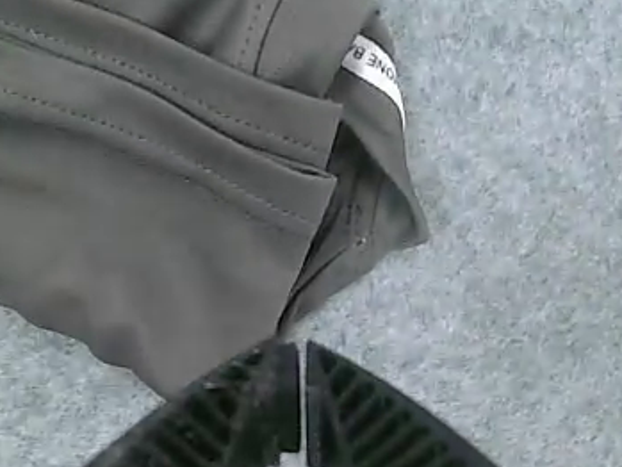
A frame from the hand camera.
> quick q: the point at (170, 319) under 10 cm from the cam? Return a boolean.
false
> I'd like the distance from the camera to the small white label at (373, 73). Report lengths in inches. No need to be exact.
Somewhere near 9 in.
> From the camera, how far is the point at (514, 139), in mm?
It's roughly 251 mm from the lens.
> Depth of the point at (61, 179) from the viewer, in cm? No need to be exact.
Maybe 22 cm.
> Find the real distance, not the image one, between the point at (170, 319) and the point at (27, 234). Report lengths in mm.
I get 45 mm.
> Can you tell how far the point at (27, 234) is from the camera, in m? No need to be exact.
It's about 0.23 m away.
